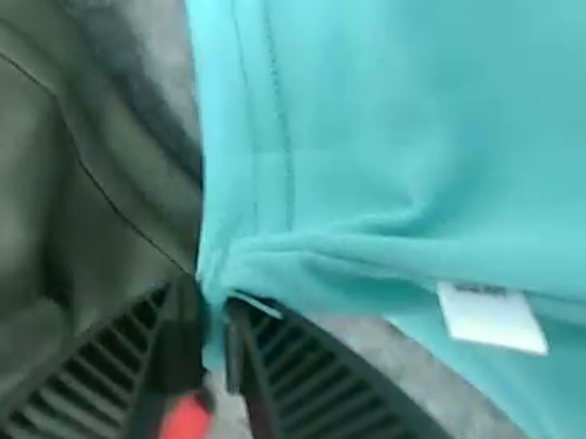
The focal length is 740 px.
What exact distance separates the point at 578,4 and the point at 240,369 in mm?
86

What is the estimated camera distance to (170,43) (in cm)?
15.7

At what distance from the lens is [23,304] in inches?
5.81

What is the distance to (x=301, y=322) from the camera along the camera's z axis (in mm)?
118

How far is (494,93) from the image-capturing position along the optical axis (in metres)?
0.136

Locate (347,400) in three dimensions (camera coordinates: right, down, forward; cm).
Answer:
(0.7, 2.4, 10.1)

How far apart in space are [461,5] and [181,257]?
75mm

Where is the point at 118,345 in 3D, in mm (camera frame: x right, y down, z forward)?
(-26, 19, 110)

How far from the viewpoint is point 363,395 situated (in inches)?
3.99

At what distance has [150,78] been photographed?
6.23 inches

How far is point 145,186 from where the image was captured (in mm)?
157

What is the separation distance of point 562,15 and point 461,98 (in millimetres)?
22

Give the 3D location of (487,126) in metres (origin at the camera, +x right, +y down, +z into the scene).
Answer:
(0.035, -0.017, 0.136)

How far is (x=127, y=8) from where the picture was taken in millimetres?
155

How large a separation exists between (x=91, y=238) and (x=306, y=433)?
0.075 metres

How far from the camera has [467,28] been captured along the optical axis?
133 millimetres
